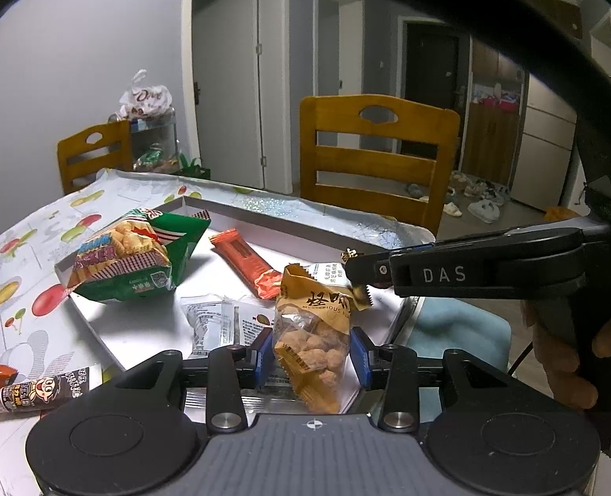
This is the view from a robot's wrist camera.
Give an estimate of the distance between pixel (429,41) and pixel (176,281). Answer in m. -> 4.183 m
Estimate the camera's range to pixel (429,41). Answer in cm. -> 286.9 cm
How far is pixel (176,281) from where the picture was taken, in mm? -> 249 mm
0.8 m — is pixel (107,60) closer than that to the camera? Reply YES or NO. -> NO
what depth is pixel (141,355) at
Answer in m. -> 0.183 m
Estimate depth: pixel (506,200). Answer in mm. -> 2553 mm
